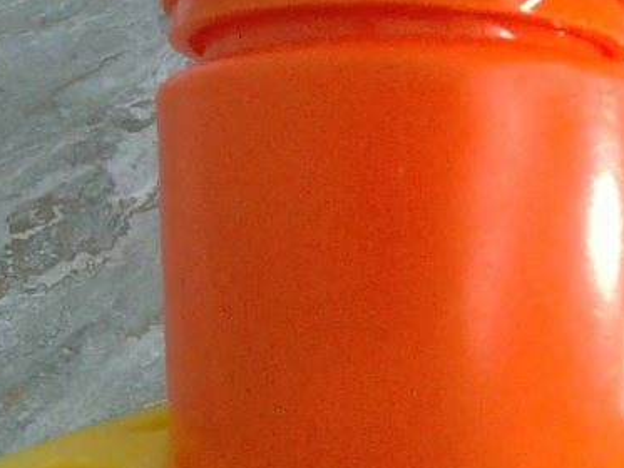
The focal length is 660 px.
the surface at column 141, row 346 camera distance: 28 cm.
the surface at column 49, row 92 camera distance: 36 cm.
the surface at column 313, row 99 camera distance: 5 cm.
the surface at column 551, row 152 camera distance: 5 cm.
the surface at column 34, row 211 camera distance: 32 cm.
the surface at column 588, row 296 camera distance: 5 cm.
